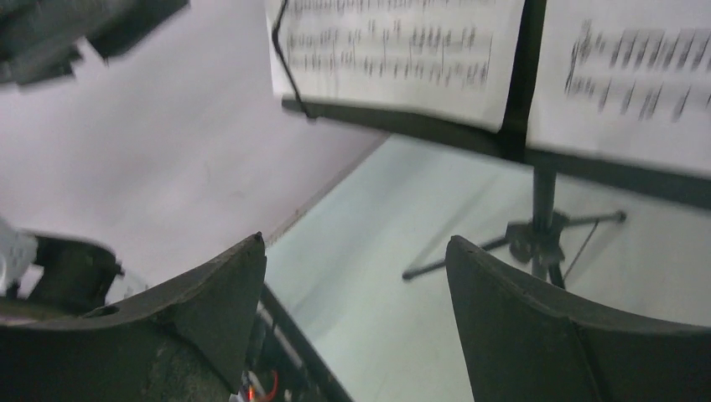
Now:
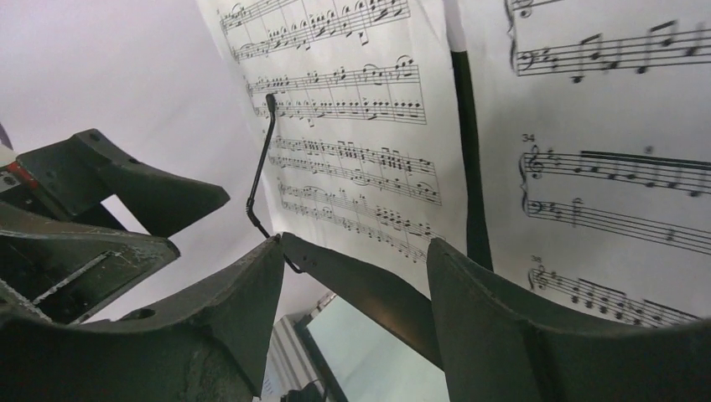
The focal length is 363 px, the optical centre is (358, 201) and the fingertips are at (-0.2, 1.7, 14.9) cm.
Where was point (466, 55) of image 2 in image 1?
out of view
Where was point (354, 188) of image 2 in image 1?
[388, 18]
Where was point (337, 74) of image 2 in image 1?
out of view
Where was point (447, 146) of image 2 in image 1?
out of view
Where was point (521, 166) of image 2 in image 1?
out of view
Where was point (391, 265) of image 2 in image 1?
[416, 101]
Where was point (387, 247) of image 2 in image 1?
[416, 78]
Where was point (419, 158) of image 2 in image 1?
out of view
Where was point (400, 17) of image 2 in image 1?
out of view
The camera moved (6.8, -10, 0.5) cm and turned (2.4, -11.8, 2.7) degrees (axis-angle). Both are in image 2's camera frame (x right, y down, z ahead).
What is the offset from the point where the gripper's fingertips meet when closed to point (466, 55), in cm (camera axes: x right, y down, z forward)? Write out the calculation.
Match in image 1: out of view, so can't triangulate
Estimated depth ≈ 13.2 cm
Right of the camera = (x - centre x) · depth / focal length = (466 - 358) · 13.2 / 363 = 3.9 cm
Down from the camera = (y - centre y) · depth / focal length = (55 - 201) · 13.2 / 363 = -5.3 cm
From the fingertips = (right, down, depth) - fingertips = (3.9, -5.3, 13.2) - (-0.2, 1.7, 14.9) = (4.1, -7.0, -1.7) cm
Between the fingers? no
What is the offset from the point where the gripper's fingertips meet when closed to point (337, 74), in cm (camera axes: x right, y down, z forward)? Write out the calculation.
Match in image 1: out of view, so can't triangulate
Estimated depth ≈ 19.5 cm
Right of the camera = (x - centre x) · depth / focal length = (337 - 358) · 19.5 / 363 = -1.1 cm
Down from the camera = (y - centre y) · depth / focal length = (74 - 201) · 19.5 / 363 = -6.8 cm
From the fingertips = (right, down, depth) - fingertips = (-1.1, -6.8, 19.5) - (-0.2, 1.7, 14.9) = (-0.9, -8.5, 4.6) cm
Between the fingers? no
